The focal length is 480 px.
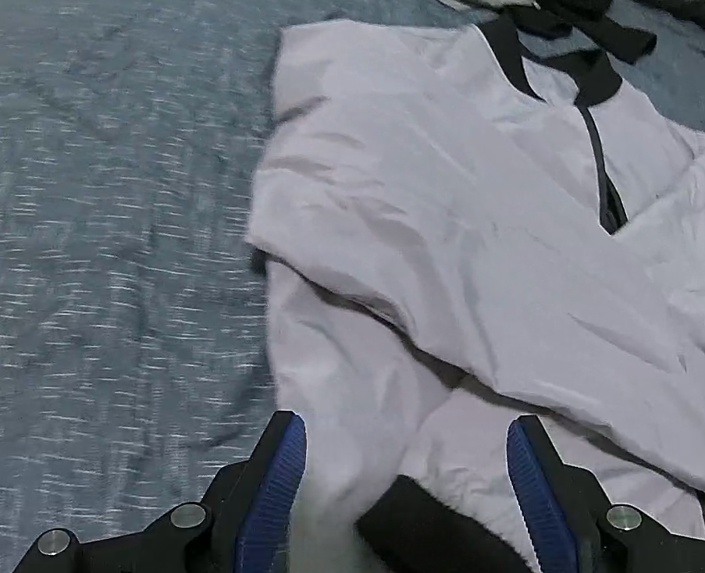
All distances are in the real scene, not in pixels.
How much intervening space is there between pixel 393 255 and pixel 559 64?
368 millimetres

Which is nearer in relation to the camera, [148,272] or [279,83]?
[148,272]

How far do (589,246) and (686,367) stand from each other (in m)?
0.10

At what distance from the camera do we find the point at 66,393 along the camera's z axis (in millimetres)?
192

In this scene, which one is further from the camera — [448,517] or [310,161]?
[310,161]

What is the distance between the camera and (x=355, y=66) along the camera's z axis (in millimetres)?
301

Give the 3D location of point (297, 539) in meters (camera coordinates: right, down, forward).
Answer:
(-0.024, 0.102, 0.177)

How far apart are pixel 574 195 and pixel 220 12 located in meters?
0.32

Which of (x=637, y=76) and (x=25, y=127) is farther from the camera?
(x=637, y=76)

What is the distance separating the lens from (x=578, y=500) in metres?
0.08

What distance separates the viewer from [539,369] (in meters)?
0.22

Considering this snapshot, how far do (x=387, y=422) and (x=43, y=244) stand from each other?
0.663 feet

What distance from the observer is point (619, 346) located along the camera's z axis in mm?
238

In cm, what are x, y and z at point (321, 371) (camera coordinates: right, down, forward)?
(-1.4, 3.8, 21.4)

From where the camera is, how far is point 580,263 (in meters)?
0.26

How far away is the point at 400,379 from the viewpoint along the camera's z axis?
0.742 ft

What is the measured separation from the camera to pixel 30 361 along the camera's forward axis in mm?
193

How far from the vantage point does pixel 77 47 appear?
0.30 m

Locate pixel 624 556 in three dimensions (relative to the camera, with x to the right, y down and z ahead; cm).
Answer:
(4.3, 4.5, 6.1)

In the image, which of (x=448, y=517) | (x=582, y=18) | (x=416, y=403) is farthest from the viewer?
(x=582, y=18)

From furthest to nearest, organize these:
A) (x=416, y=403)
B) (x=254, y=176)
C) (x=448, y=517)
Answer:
(x=254, y=176) → (x=416, y=403) → (x=448, y=517)

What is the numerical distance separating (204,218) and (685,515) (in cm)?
32.4

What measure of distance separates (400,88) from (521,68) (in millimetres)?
167
